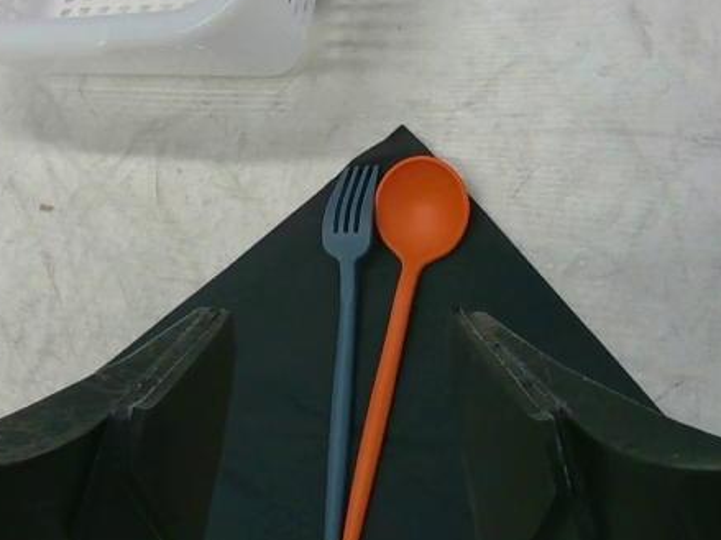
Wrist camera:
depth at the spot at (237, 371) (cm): 29.9
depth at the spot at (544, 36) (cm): 28.7
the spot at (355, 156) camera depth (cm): 30.6
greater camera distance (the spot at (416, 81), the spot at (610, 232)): spot at (416, 81)
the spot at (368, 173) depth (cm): 29.4
